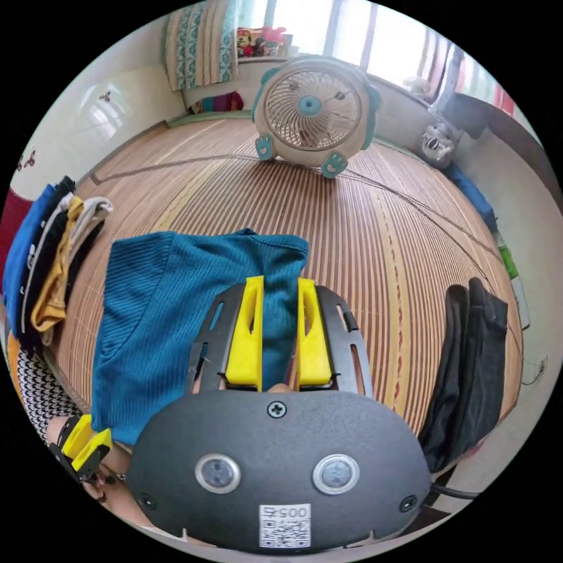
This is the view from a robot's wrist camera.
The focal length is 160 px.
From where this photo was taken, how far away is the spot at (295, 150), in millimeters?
288 mm
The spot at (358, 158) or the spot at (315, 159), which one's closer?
the spot at (315, 159)
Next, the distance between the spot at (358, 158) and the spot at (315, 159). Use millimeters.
263 mm
